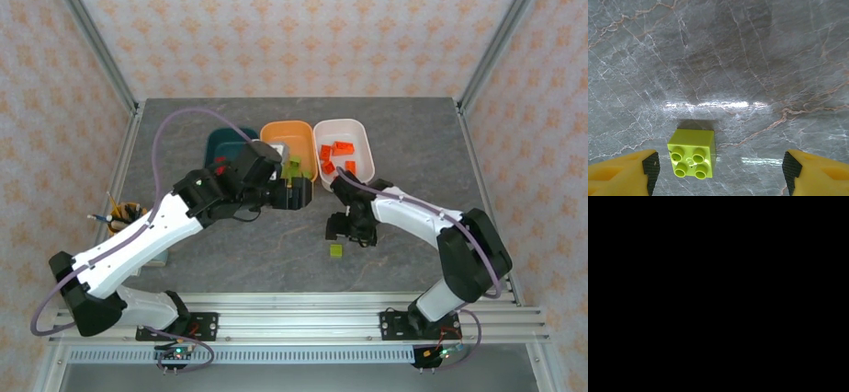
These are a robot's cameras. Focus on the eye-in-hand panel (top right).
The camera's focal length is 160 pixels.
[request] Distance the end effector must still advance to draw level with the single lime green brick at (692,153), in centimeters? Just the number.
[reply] 1.6
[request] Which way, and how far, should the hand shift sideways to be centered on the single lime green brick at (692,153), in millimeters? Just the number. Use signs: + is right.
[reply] -20
